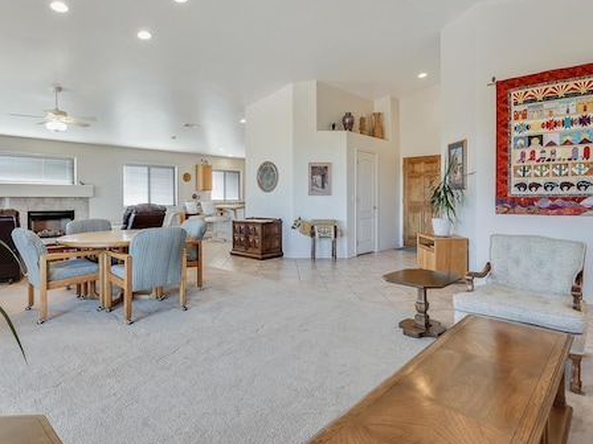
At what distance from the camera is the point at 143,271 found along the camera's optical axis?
342 centimetres

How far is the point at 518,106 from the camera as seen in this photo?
3.96m

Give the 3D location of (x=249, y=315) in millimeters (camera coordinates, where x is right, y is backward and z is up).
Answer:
(-450, -3573, -880)

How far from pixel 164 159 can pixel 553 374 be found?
11.6 meters

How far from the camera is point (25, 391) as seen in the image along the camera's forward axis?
2245 millimetres

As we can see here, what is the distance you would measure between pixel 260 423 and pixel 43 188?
9479 mm

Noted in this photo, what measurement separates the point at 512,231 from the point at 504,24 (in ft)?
7.67

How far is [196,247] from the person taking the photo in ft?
14.6

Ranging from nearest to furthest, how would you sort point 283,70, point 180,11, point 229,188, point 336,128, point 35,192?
point 180,11, point 283,70, point 336,128, point 35,192, point 229,188

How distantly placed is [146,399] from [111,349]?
0.84 metres

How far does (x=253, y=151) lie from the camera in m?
7.17

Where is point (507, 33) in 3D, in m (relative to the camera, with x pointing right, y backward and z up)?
(2.37, -4.03, 2.13)

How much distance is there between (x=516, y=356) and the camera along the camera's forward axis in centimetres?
179

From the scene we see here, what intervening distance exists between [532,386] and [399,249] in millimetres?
6308

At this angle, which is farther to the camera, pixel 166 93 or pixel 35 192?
pixel 35 192

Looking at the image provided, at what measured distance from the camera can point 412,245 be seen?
307 inches

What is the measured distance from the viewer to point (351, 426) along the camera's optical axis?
1.27 metres

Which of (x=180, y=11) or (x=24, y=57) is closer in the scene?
(x=180, y=11)

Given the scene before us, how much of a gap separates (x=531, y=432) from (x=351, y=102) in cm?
666

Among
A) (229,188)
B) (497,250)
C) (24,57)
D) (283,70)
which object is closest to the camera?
(497,250)

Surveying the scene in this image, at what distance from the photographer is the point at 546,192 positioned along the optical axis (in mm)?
3847

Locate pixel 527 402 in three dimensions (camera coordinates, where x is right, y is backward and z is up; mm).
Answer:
(857, -1408, -666)

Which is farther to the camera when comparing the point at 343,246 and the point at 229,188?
the point at 229,188
